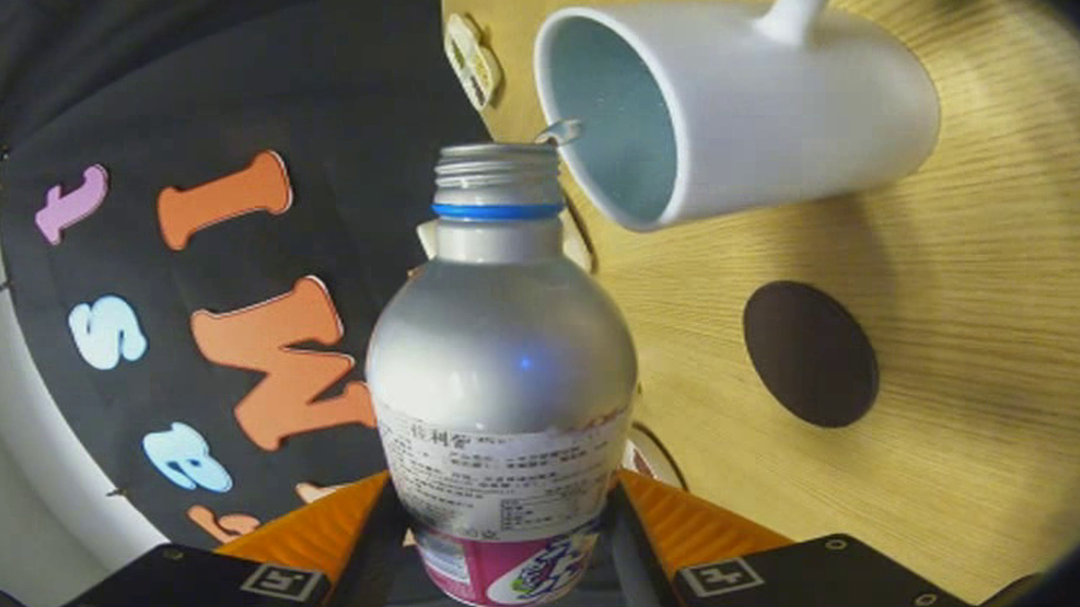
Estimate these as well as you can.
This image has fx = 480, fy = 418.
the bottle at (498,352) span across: 5.9 cm
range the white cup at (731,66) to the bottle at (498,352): 8.1 cm
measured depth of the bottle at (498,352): 9.1 cm
